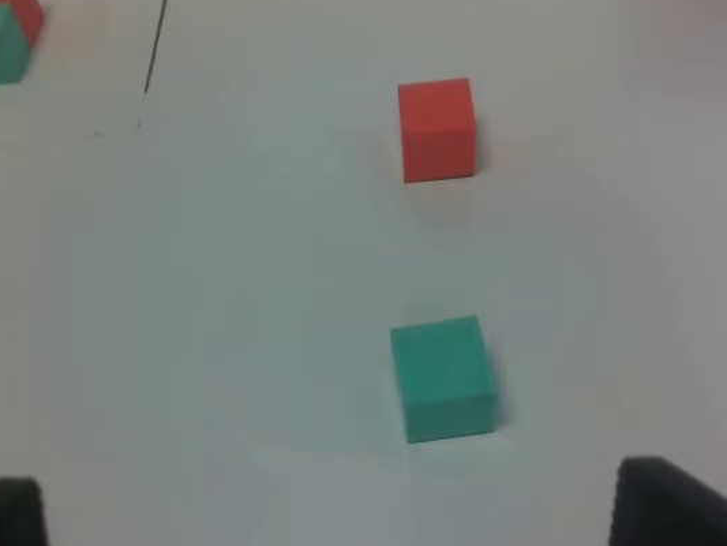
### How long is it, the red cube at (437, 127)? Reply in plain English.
around 5.6 cm

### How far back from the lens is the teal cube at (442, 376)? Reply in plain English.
It's roughly 36.6 cm from the lens.

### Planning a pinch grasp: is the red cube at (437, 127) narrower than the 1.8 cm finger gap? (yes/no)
No

